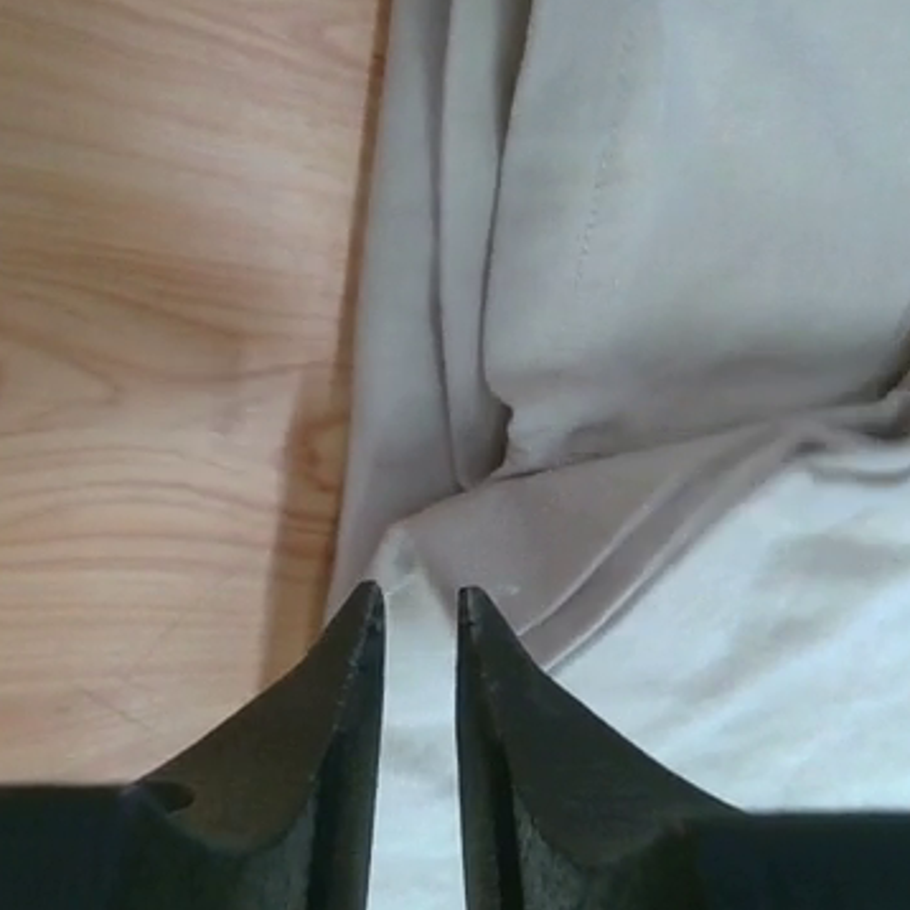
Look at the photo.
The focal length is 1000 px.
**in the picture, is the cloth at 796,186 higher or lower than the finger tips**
higher

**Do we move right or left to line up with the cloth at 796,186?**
right

